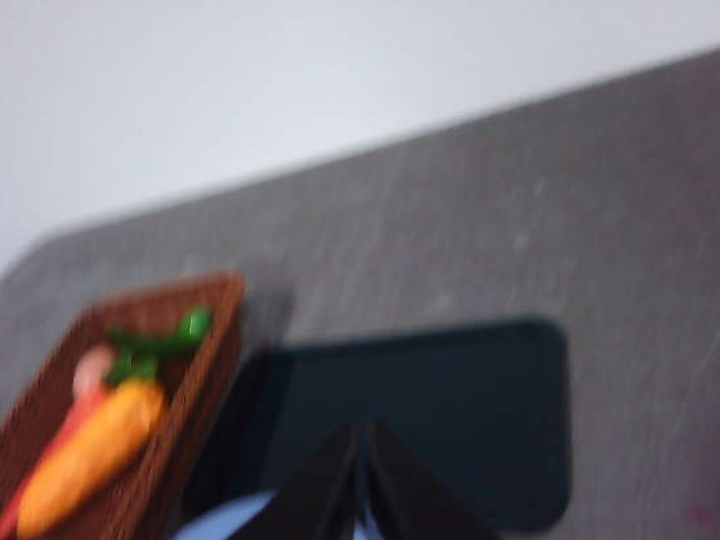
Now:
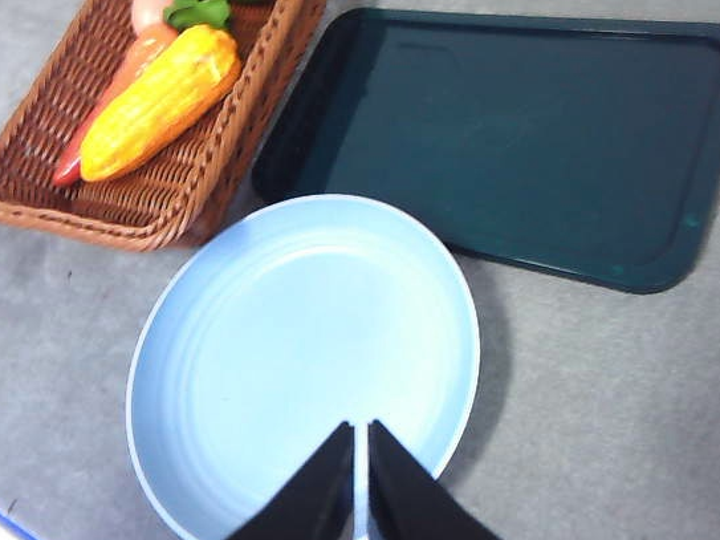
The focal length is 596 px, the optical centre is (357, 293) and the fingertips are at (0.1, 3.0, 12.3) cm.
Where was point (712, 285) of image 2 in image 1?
[587, 515]
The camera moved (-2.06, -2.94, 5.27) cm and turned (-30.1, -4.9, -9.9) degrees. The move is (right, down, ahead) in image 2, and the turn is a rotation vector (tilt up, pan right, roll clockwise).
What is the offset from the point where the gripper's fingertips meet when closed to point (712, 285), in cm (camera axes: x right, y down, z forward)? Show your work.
Same point in image 1: (587, 515)
Lens distortion: small
With the camera's turn undone = (587, 515) rotated by (30.1, 4.9, 9.9) degrees = (617, 234)
Shift in x = 617 − 712 = -95 px
Pixels from centre = 617 − 357 = 260 px
Depth = (focal length × move right − pixels from centre × move ahead) / shift = (596 × (-2.06) − 260 × 5.27) / (-95) = (-1227.76 − 1370.2) / (-95) = -2597.96 / (-95) = 27.3 cm
Right of the camera = (x − centre x) × depth / focal length = (712 − 357) × 27.3 / 596 = 16.3 cm
Down from the camera = (y − centre y) × depth / focal length = (285 − 293) × 27.3 / 596 = -0.4 cm
From the fingertips = (right, down, depth) − fingertips = (16.3, -0.4, 27.3) − (0.1, 3.0, 12.3) = (16.2, -3.4, 15.0) cm
Between the fingers? no
